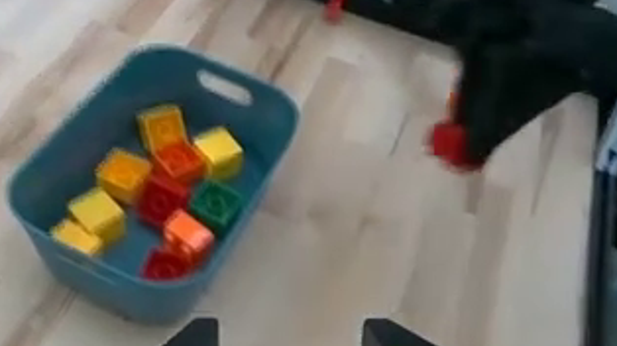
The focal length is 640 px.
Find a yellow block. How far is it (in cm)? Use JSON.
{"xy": [219, 148], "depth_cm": 51.6}
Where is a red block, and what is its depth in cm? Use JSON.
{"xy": [166, 195], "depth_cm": 49.3}
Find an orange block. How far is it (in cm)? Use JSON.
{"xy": [187, 236], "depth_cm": 46.2}
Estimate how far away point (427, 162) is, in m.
0.578
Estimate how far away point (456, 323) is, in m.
0.483
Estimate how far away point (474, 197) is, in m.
0.560
